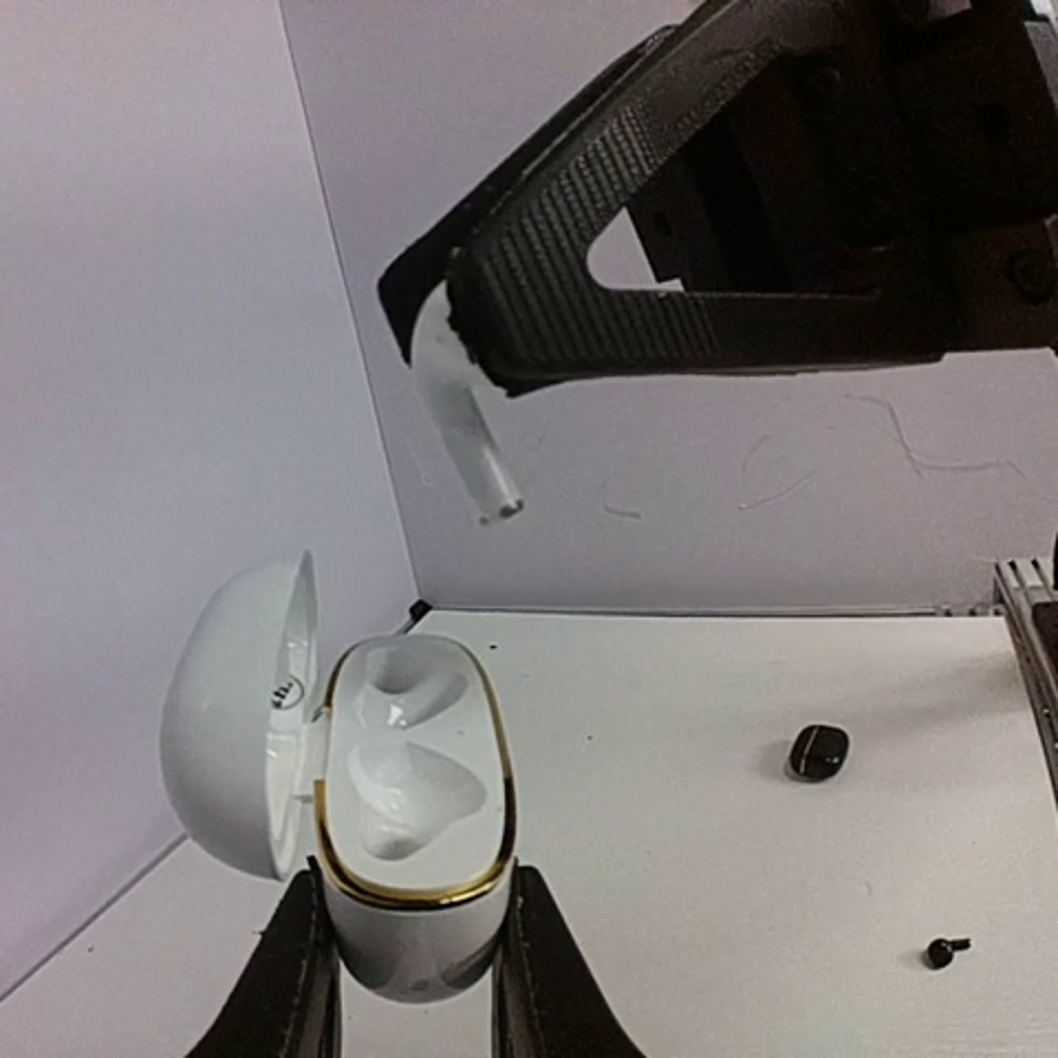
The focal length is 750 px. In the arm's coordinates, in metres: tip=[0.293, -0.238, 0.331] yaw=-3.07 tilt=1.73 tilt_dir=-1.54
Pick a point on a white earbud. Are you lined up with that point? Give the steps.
White earbud: at (463, 417)
Where the gripper would land if lowered vertically: (417, 904)
Error right in the image ≈ 0.019 m
Error up in the image ≈ 0.018 m
Image right, in the arm's axes = (cos(yaw), sin(yaw)) = (cos(-3.07), sin(-3.07)) = (-0.997, -0.072)
Image up, in the arm's axes = (-sin(yaw), cos(yaw)) = (0.072, -0.997)
Move = error right × image right + error up × image up = 0.019 × (-0.997, -0.072) + 0.018 × (0.072, -0.997) = (-0.018, -0.019) m
New position = tip + move = (0.293, -0.238) + (-0.018, -0.019) = (0.275, -0.257) m
Length of the move = √((-0.018)² + (-0.019)²) = 0.026 m
Lined up (within 0.02 m)? 0.026 ≥ 0.02, so no
